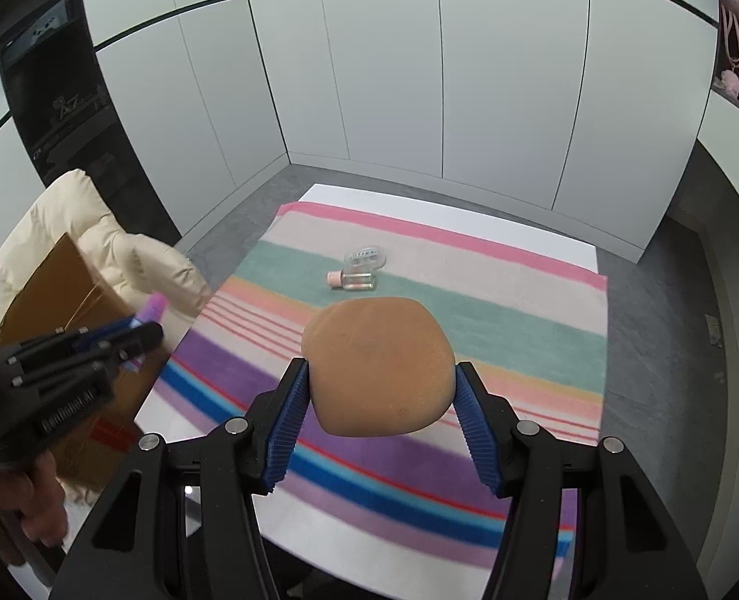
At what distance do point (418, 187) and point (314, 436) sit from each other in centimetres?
119.9

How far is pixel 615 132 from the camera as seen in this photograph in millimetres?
623

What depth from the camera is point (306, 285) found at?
1.396ft

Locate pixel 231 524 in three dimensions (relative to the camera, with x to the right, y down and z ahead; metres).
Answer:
(-0.027, 0.043, 0.043)

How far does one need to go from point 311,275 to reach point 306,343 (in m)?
0.328

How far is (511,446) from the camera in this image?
0.068m

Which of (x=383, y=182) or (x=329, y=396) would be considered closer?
(x=329, y=396)

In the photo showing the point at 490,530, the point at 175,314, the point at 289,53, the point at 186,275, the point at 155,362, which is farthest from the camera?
the point at 289,53

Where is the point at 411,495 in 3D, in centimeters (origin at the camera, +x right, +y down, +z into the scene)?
(4.0, 19.0, 25.5)

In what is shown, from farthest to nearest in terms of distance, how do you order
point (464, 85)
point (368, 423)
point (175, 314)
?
point (464, 85)
point (175, 314)
point (368, 423)

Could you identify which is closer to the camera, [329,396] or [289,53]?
[329,396]

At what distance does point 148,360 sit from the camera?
349mm

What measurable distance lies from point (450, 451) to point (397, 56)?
115.5 centimetres

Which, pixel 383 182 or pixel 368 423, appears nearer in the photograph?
pixel 368 423

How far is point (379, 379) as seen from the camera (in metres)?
0.108

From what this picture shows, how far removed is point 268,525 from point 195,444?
0.268 meters

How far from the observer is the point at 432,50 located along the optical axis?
76.4 centimetres

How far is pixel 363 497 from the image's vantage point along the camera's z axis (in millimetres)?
258

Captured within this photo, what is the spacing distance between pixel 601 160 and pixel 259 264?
1055 millimetres

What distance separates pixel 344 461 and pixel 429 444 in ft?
0.286

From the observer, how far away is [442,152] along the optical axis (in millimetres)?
1081

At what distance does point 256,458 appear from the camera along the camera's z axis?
0.219 feet

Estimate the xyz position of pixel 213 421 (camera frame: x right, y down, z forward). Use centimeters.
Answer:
(-18.8, 14.8, 31.9)
